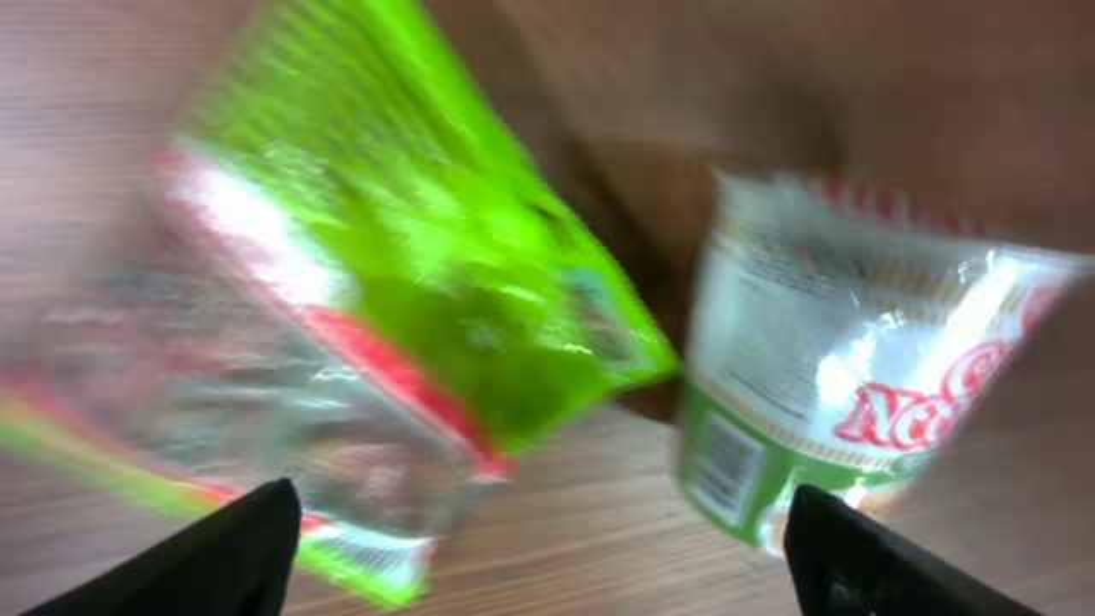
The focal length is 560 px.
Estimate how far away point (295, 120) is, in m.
0.131
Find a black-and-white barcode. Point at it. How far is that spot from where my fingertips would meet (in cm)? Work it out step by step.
Where the fingertips would meet: at (541, 510), depth ≈ 9.5 cm
Black-and-white barcode: at (728, 464), depth ≈ 17.8 cm
Ahead = object depth - fingertip depth = 17.8 - 9.5 = 8.3 cm
Right of the fingertips ≈ 6.0 cm
Down from the fingertips ≈ 1.6 cm
Distance = sqrt(ahead^2 + right^2 + down^2) = sqrt(8.3^2 + 6.0^2 + 1.6^2) = 10.4 cm
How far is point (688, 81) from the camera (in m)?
0.187
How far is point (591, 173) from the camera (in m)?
0.187
